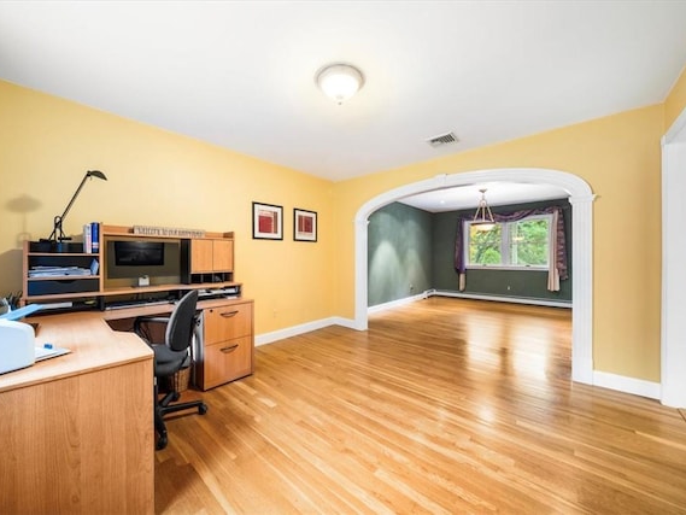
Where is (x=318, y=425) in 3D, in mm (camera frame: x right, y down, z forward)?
(-185, 1217, 2013)

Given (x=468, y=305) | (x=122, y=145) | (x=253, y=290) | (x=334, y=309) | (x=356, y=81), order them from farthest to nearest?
1. (x=468, y=305)
2. (x=334, y=309)
3. (x=253, y=290)
4. (x=122, y=145)
5. (x=356, y=81)

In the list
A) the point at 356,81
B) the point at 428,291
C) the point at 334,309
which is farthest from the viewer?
the point at 428,291

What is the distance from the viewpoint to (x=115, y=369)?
1.17 meters

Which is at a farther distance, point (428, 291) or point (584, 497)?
point (428, 291)

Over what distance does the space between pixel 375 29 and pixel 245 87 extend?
1073 millimetres

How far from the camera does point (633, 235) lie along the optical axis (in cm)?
259

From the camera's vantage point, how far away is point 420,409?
2.25 meters

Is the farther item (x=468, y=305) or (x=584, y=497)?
(x=468, y=305)

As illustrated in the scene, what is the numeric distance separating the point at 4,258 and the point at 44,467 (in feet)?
6.16

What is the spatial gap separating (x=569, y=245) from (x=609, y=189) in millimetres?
4758

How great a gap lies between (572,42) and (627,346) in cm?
256

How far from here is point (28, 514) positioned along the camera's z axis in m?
0.99

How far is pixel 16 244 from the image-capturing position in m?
2.02

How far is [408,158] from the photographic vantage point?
3790mm

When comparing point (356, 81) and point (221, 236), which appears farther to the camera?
point (221, 236)

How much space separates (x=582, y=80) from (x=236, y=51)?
250cm

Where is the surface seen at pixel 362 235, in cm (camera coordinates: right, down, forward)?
(30, -36, 464)

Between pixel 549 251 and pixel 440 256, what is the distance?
8.42ft

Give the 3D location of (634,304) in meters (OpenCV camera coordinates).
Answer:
(2.58, 0.42, 2.60)

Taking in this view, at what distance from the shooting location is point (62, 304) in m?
2.00

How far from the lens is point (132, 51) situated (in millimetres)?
1720

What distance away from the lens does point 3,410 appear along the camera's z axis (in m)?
0.94
